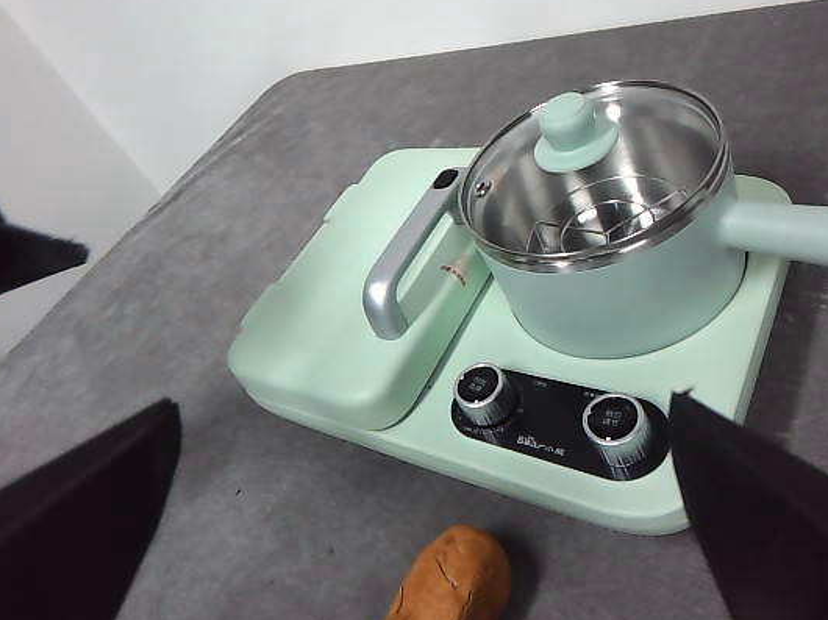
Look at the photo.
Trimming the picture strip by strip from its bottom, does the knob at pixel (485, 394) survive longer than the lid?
no
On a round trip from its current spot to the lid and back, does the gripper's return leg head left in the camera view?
yes
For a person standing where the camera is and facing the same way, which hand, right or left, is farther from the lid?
left
